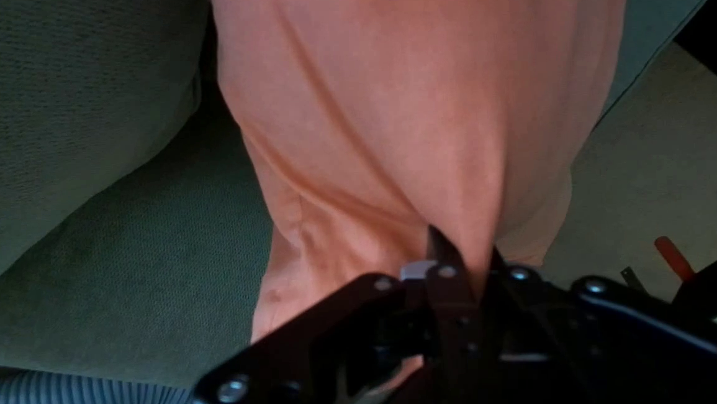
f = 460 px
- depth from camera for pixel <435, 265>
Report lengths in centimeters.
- 13.4 centimeters.
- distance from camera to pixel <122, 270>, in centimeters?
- 43.4 centimeters.
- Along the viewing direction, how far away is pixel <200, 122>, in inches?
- 20.1 inches.
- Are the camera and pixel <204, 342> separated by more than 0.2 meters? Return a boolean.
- True
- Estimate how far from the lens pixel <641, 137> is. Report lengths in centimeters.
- 89.2 centimeters.
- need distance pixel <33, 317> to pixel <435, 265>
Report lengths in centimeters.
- 44.7 centimeters.
